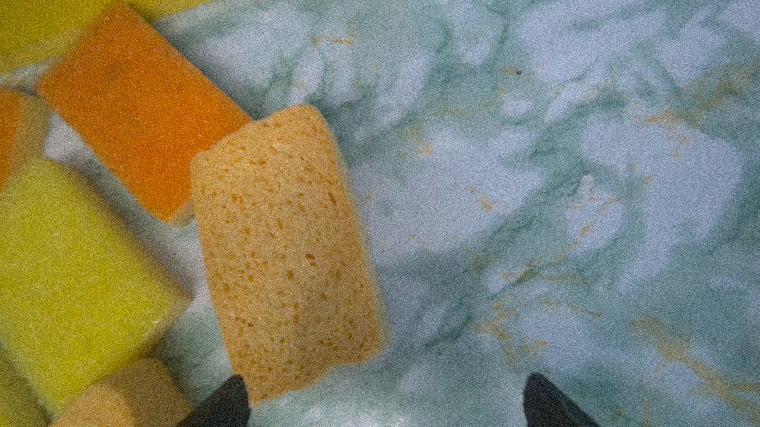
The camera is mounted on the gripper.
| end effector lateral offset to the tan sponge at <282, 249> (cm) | left: 4.0 |
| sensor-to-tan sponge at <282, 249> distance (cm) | 12.5 |
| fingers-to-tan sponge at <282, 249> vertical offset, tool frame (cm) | up: 2.4 |
